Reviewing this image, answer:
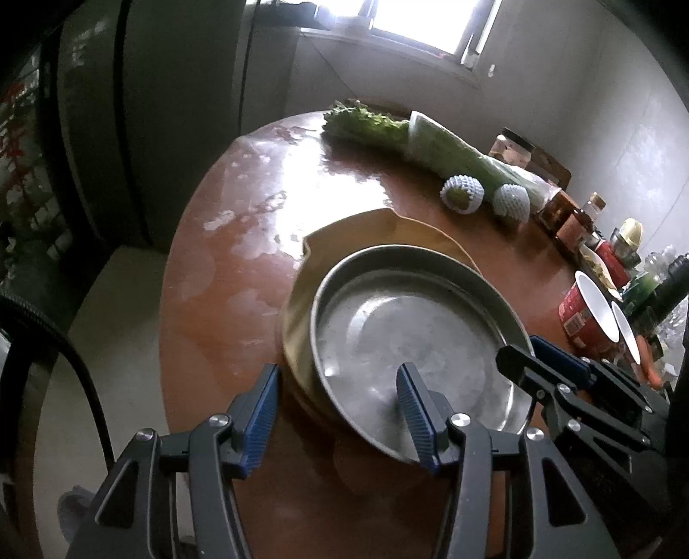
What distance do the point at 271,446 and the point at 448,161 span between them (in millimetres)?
416

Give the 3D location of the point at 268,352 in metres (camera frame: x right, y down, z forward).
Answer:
(-0.044, 0.031, 0.151)

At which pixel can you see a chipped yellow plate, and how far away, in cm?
[345,241], 15.2 cm

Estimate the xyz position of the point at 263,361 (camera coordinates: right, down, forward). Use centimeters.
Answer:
(-4.6, 3.6, 14.7)

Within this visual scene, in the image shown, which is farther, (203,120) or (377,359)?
(203,120)

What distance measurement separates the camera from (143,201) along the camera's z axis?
2.677 ft

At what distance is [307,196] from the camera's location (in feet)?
0.840

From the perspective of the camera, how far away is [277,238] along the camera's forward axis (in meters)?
0.209

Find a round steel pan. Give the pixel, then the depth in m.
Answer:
[409, 327], 0.151 m

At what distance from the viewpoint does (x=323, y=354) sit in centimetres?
12.6

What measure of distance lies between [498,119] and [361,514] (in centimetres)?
159.3

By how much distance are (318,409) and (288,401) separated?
3.6 cm

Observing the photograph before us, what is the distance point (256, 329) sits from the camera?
0.158 meters

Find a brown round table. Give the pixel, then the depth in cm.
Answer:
[241,266], 18.3 cm

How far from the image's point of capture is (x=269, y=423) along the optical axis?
96 mm

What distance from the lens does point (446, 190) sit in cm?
30.5

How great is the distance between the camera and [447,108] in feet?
3.258

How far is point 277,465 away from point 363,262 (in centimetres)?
12.2

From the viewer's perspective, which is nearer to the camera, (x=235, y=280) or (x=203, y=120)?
(x=235, y=280)

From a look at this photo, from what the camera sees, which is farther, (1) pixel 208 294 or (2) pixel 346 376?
(1) pixel 208 294
